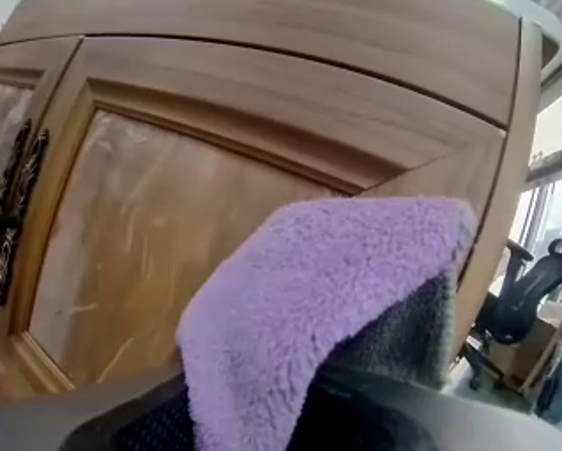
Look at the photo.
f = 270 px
**depth from camera for the spot at (98,18)
A: 147 mm B: 95 mm C: 40 mm D: 61 mm**
A

**For this image, determine the depth of the spot at (435,126).
A: 25 mm B: 187 mm C: 96 mm D: 49 mm**
C

**From the camera's viewpoint, is the spot at (467,80) closer in than the spot at (144,388)?
A: Yes B: No**
B

**Tell me which of the spot at (470,20) and the spot at (103,252) is more distant from the lens.
A: the spot at (470,20) B: the spot at (103,252)**
B

